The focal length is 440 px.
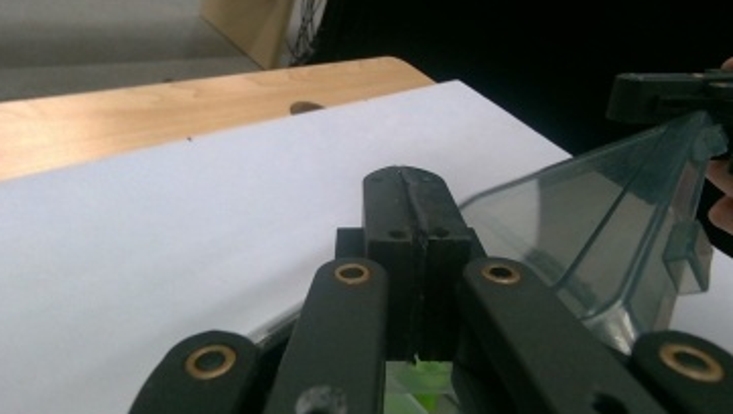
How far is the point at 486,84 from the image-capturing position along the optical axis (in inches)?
42.35

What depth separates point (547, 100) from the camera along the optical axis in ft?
3.177

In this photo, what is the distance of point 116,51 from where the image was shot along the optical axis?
1.607 metres

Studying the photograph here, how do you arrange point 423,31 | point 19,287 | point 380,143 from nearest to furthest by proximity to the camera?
point 19,287 < point 380,143 < point 423,31

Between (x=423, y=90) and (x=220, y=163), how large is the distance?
0.300 m

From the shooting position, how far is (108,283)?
20.7 centimetres

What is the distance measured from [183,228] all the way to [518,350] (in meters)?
0.228

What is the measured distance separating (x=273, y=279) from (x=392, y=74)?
411 millimetres

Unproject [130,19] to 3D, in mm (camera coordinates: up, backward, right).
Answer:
(797, -1813, -999)

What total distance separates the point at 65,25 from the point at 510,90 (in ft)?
5.371

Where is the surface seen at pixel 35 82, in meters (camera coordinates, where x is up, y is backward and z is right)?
(0.392, -1.331, -1.037)

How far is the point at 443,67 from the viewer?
1.167m

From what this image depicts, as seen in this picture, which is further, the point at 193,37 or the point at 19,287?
the point at 193,37

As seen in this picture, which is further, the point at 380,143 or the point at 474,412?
the point at 380,143

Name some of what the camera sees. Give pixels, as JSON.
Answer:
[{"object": "tilted lid", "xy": [624, 220]}]

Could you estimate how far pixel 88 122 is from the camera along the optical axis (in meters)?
0.313

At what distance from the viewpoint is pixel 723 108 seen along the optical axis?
0.747ft

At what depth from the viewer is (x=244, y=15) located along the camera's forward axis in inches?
73.58
